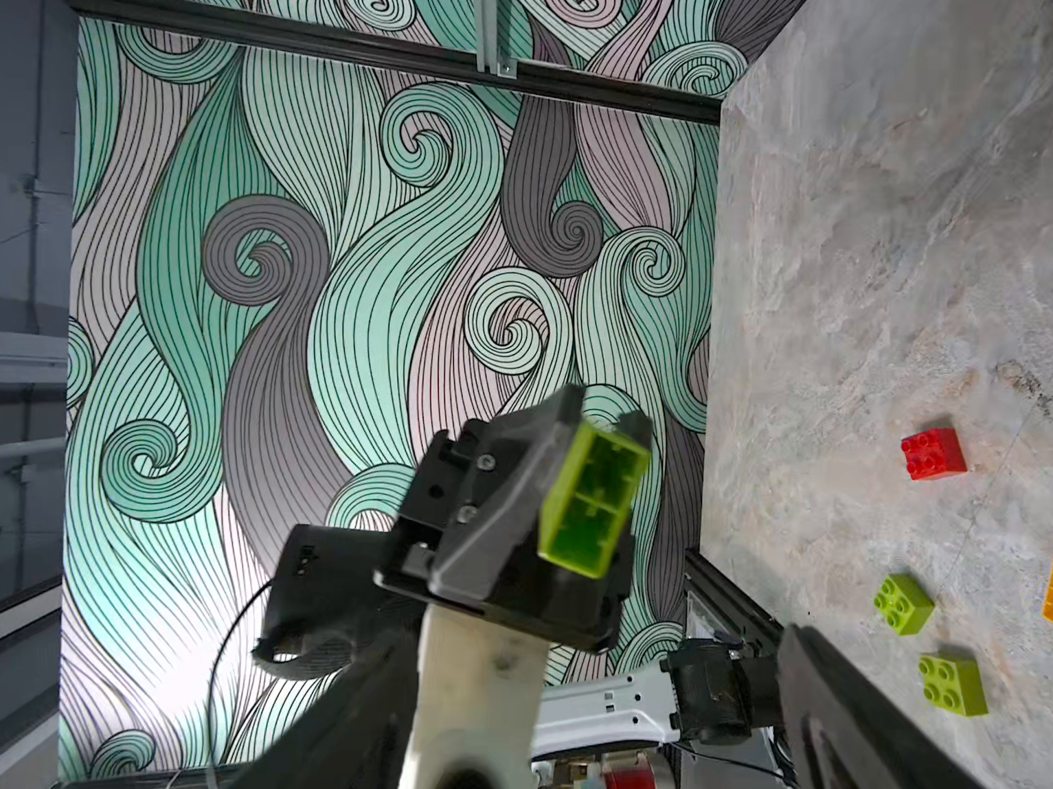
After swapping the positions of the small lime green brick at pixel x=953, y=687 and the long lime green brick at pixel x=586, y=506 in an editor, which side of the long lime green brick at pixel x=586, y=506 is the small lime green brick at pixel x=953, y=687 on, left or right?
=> Left.
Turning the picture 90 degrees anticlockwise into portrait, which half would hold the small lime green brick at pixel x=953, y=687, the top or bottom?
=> Top.
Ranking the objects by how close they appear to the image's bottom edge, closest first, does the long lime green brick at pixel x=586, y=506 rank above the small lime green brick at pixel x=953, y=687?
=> No.
